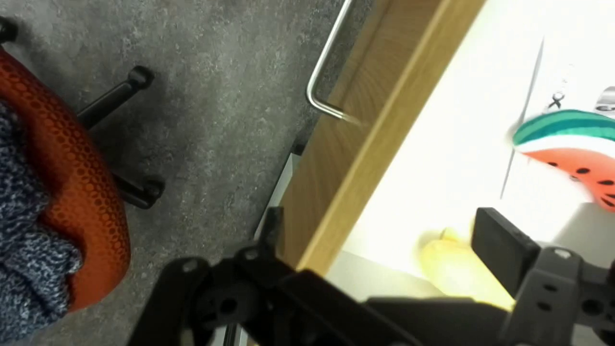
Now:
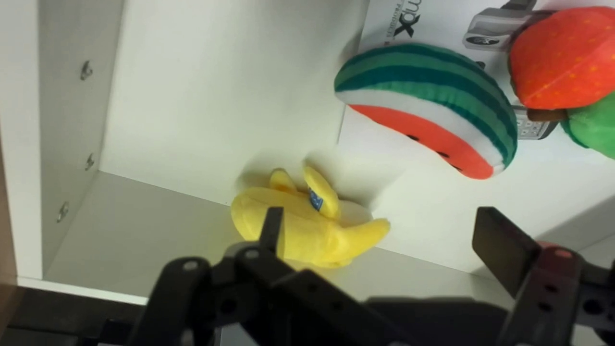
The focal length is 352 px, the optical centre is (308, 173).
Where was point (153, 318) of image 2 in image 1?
on the gripper
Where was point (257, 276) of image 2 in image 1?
on the gripper
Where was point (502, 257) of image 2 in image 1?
on the gripper
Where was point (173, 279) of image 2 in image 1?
on the gripper
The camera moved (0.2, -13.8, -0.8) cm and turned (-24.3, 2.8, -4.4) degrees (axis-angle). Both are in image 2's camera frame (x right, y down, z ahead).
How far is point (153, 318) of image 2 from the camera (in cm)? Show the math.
Same point in image 1: it moves with the camera, so can't triangulate
Depth ≈ 8.7 cm
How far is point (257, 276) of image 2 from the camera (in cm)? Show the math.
Same point in image 1: it moves with the camera, so can't triangulate
Depth ≈ 10.4 cm
